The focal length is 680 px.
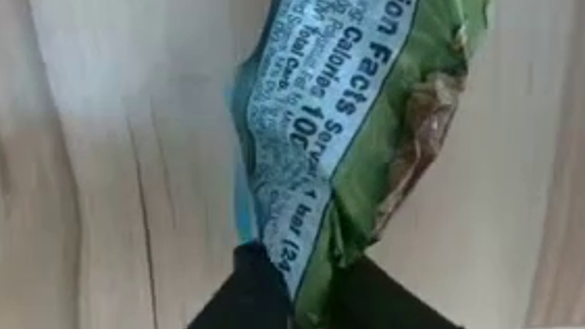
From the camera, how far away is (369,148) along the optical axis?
0.297ft

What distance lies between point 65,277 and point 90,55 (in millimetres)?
41

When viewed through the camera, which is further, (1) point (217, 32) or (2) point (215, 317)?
(1) point (217, 32)

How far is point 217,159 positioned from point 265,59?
31mm

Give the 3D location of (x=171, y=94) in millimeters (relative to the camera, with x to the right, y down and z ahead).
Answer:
(-21, -12, 118)

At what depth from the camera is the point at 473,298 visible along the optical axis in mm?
127

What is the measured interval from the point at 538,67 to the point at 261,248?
59 mm

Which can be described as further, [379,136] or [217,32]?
[217,32]

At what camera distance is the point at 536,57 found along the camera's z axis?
119 mm

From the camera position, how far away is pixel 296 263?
0.091m

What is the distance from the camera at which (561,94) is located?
12.1 centimetres

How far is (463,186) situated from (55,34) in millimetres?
77

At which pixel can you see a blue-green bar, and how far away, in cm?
[390, 67], 8.9 cm

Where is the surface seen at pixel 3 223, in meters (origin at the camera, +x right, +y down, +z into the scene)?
(-0.053, 0.011, 0.121)

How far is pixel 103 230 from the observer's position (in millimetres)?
122

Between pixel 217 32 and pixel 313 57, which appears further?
pixel 217 32

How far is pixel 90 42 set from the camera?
0.381 feet

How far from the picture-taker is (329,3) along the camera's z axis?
91mm
